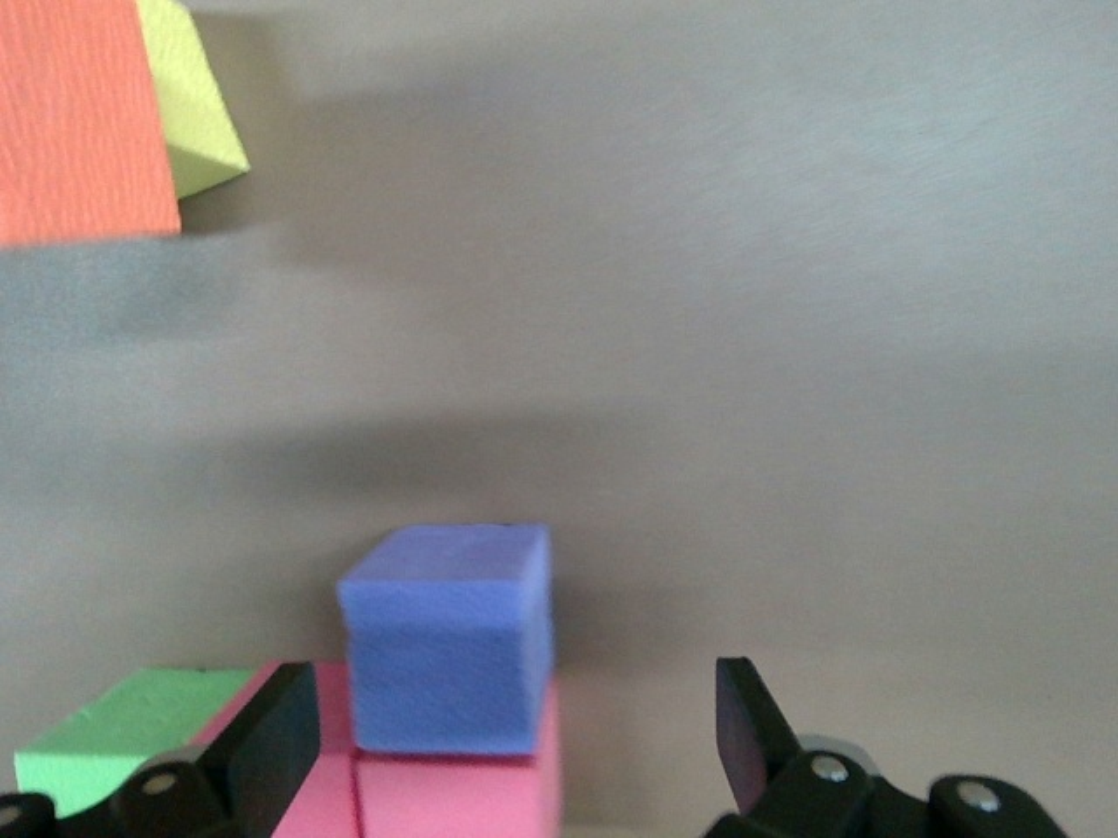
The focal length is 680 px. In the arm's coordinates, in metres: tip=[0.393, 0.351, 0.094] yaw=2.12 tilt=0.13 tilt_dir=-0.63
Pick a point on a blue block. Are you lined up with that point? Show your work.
Blue block: at (448, 603)
Where the gripper would land: (563, 533)
Error right in the image ≈ -0.029 m
Error up in the image ≈ -0.001 m
Image right, in the arm's axes = (cos(yaw), sin(yaw)) = (cos(2.12), sin(2.12)) = (-0.522, 0.853)
Image up, in the arm's axes = (-sin(yaw), cos(yaw)) = (-0.853, -0.522)
Move = error right × image right + error up × image up = -0.029 × (-0.522, 0.853) + (-0.001) × (-0.853, -0.522) = (0.016, -0.024) m
New position = tip + move = (0.393, 0.351) + (0.016, -0.024) = (0.409, 0.327) m
Distance to move = √(0.016² + (-0.024)²) = 0.029 m
Lined up (within 0.02 m)? 0.029 ≥ 0.02, so no
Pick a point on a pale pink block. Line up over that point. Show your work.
Pale pink block: at (413, 795)
Where the gripper would land: (563, 533)
Error right in the image ≈ -0.044 m
Error up in the image ≈ -0.070 m
Image right, in the arm's axes = (cos(yaw), sin(yaw)) = (cos(2.12), sin(2.12)) = (-0.522, 0.853)
Image up, in the arm's axes = (-sin(yaw), cos(yaw)) = (-0.853, -0.522)
Move = error right × image right + error up × image up = -0.044 × (-0.522, 0.853) + (-0.070) × (-0.853, -0.522) = (0.083, -0.001) m
New position = tip + move = (0.393, 0.351) + (0.083, -0.001) = (0.476, 0.350) m
Distance to move = √(0.083² + (-0.001)²) = 0.083 m
Already lined up (within 0.02 m)? 0.083 ≥ 0.02, so no
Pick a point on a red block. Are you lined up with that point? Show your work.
Red block: at (82, 152)
Where the gripper would land: (563, 533)
Error right in the image ≈ -0.102 m
Error up in the image ≈ 0.125 m
Image right, in the arm's axes = (cos(yaw), sin(yaw)) = (cos(2.12), sin(2.12)) = (-0.522, 0.853)
Image up, in the arm's axes = (-sin(yaw), cos(yaw)) = (-0.853, -0.522)
Move = error right × image right + error up × image up = -0.102 × (-0.522, 0.853) + 0.125 × (-0.853, -0.522) = (-0.053, -0.152) m
New position = tip + move = (0.393, 0.351) + (-0.053, -0.152) = (0.340, 0.199) m
Distance to move = √((-0.053)² + (-0.152)²) = 0.161 m
Lined up (within 0.02 m)? 0.161 ≥ 0.02, so no
